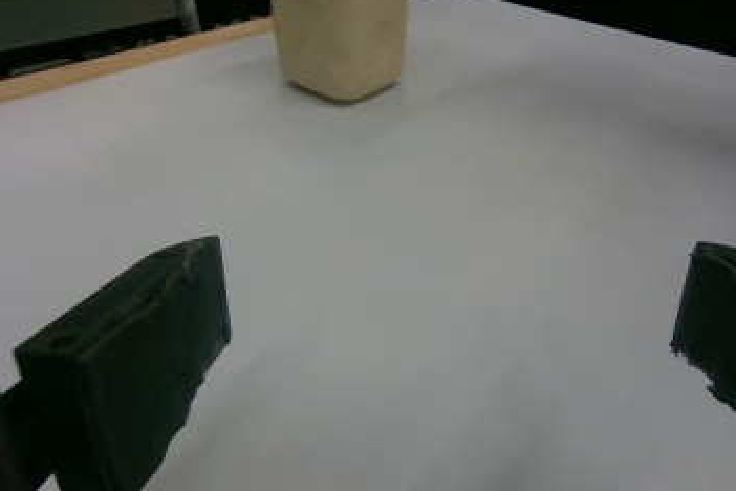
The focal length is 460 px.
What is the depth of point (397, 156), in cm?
30.3
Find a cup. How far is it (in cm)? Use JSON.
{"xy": [340, 38], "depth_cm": 31.5}
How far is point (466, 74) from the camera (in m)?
0.416
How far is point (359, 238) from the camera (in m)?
0.239
